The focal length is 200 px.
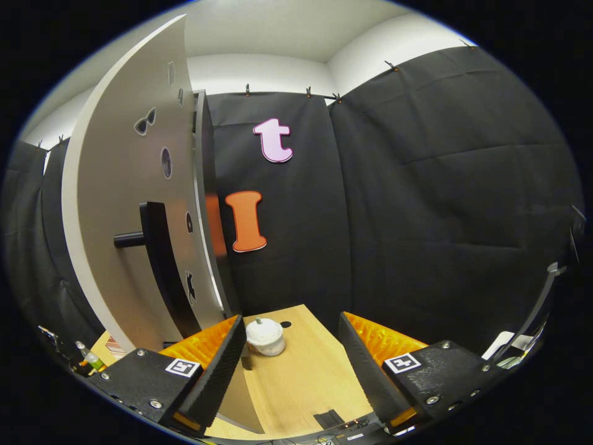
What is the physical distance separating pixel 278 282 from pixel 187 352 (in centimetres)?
100.8

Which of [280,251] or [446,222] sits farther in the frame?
[280,251]

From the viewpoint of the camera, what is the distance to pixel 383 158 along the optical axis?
0.83 metres

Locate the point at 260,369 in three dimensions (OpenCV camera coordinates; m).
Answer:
(-0.117, 0.575, 0.500)

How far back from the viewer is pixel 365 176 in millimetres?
949

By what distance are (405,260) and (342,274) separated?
42.4 centimetres

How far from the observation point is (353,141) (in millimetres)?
973

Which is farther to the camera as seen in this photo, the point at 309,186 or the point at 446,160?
the point at 309,186

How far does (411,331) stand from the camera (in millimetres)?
728

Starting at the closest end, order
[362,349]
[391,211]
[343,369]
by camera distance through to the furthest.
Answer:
1. [362,349]
2. [343,369]
3. [391,211]

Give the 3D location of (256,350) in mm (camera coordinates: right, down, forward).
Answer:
(-146, 551, 596)

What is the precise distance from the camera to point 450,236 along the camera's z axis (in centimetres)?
58.7

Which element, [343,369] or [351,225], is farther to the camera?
[351,225]

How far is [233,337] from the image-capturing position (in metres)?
0.10

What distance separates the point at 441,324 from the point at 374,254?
54.6cm

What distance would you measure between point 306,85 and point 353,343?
58.26 inches

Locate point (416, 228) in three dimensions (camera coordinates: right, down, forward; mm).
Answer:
(506, 25, 733)

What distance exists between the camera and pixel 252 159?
95.3cm

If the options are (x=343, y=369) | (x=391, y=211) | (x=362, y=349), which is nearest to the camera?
(x=362, y=349)

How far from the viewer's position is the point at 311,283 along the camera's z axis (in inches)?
42.28

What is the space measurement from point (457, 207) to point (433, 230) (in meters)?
0.15

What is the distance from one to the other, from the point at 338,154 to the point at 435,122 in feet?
2.09

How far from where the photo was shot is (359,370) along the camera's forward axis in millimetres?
76
